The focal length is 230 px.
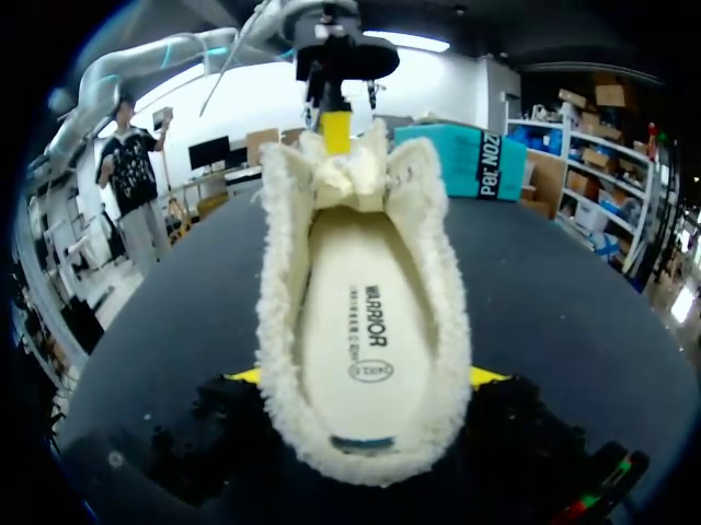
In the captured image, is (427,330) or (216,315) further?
(216,315)

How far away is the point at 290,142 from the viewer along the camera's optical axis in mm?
1515

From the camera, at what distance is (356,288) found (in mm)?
122

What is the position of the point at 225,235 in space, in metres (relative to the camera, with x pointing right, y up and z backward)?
(-0.198, 0.062, -0.277)

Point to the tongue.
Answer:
(351,181)

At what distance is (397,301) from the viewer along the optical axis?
0.377ft

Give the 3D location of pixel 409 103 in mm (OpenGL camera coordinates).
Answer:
(697, 2802, -2802)

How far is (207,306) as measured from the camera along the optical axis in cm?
15.4

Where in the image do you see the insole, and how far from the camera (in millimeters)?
(362, 316), 107 millimeters

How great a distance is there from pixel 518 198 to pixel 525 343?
0.47 meters

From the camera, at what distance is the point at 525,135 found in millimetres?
2028

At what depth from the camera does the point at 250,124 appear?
8.076ft

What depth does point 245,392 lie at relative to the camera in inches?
2.46

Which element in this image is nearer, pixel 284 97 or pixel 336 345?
pixel 336 345

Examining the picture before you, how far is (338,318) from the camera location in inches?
4.18

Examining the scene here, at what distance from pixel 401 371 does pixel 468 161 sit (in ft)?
1.42

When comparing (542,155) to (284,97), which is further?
(284,97)

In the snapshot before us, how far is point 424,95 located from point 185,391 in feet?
13.80

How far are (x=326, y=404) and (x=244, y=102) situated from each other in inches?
151.02
